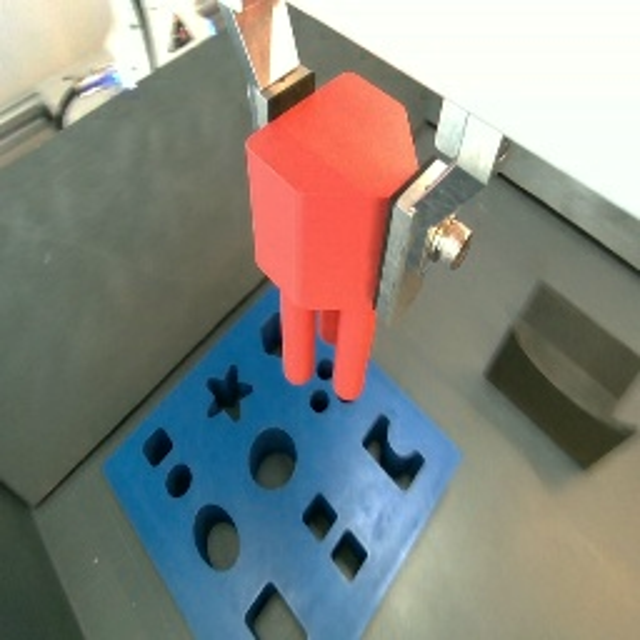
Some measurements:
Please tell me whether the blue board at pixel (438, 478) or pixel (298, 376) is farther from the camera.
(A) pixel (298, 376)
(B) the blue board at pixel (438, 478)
B
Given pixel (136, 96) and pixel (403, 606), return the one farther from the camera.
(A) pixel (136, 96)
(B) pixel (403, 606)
A
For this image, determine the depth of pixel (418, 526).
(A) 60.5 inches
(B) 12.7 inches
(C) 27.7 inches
B
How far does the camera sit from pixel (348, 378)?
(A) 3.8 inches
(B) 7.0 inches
B
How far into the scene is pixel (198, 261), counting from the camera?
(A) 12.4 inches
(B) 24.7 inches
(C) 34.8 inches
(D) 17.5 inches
D
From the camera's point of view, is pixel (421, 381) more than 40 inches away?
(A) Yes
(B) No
B
